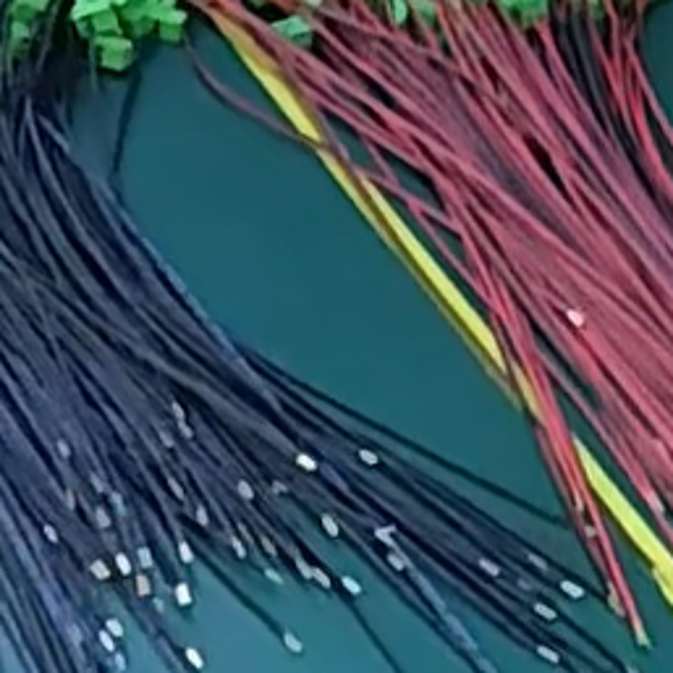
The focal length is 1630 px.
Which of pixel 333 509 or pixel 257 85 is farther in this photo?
pixel 257 85

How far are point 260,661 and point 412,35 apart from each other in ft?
0.928

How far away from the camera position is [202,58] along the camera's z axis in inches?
25.80

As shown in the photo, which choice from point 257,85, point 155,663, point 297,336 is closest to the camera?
point 155,663

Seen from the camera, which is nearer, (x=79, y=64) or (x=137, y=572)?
(x=137, y=572)

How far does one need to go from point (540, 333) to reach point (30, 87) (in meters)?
0.213

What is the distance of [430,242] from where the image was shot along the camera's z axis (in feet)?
1.932

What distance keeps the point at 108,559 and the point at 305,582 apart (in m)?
0.057

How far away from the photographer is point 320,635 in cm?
47.9

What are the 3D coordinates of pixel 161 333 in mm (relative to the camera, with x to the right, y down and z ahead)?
(-57, -1, 543)

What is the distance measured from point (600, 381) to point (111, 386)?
0.527 ft

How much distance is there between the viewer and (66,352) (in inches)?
21.17

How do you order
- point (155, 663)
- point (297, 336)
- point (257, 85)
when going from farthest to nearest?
point (257, 85)
point (297, 336)
point (155, 663)

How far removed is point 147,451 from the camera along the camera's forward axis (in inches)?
20.12

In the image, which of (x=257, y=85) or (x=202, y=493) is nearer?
(x=202, y=493)

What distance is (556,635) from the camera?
48.1 cm

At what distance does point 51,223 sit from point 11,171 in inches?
1.20

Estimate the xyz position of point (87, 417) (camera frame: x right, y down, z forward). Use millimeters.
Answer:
(-77, 25, 522)

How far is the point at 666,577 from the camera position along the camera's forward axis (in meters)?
0.502

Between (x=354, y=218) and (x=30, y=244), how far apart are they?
114 millimetres

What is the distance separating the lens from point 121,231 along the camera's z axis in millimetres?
575

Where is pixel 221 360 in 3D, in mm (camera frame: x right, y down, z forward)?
(-37, 7, 535)

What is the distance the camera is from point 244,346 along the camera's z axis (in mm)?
542
